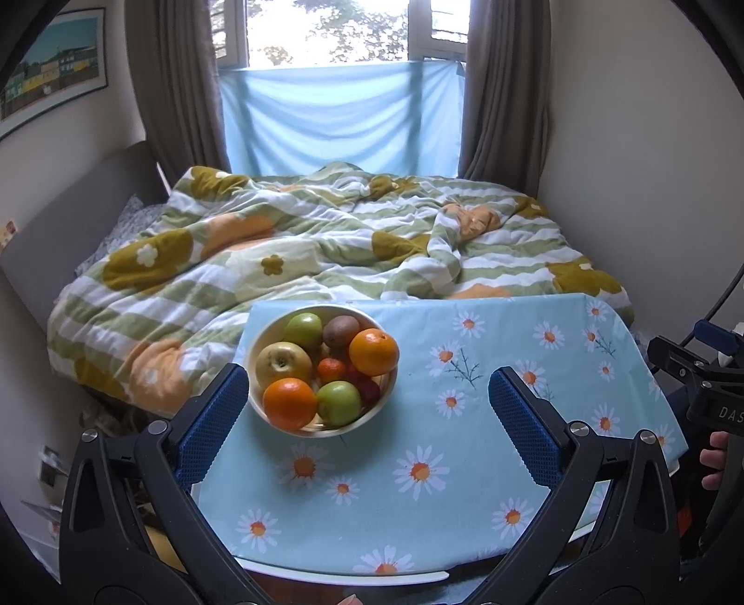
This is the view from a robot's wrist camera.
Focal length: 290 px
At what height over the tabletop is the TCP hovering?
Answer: 229 mm
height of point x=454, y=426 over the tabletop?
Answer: 0 mm
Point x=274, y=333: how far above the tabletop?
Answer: 25 mm
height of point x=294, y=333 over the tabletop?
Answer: 49 mm
